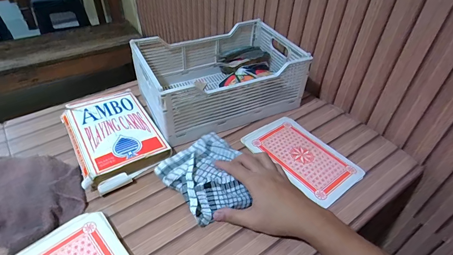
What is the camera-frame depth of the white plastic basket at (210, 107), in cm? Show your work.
Edge pixels: (142, 94), (313, 58)
Actual size across the view: about 36.5 cm
Size in pixels = sqrt((313 - 142)^2 + (94 - 58)^2) = 175 px
Focal length: about 280 px
Depth = focal length * actual size / size in pixels = 280 * 36.5 / 175 = 58.4 cm
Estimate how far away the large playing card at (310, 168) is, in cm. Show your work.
Edge pixels: (260, 127), (345, 192)
Actual size across the view: about 19.4 cm
Size in pixels = sqrt((345 - 260)^2 + (192 - 127)^2) = 107 px
Depth = focal length * actual size / size in pixels = 280 * 19.4 / 107 = 50.8 cm
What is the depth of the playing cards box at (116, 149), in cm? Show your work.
Edge pixels: (98, 95), (126, 185)
Actual size across the view: about 17.0 cm
Size in pixels = sqrt((126 - 98)^2 + (185 - 95)^2) = 94 px
Depth = focal length * actual size / size in pixels = 280 * 17.0 / 94 = 50.6 cm
